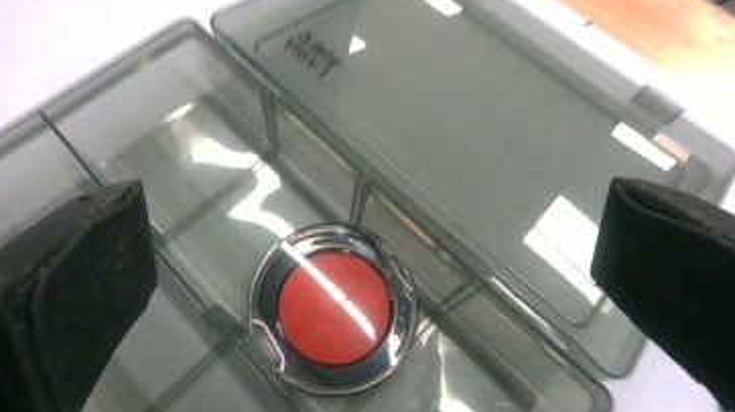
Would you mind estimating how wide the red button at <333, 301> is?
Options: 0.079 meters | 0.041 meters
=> 0.041 meters
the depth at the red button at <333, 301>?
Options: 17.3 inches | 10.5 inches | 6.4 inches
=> 6.4 inches
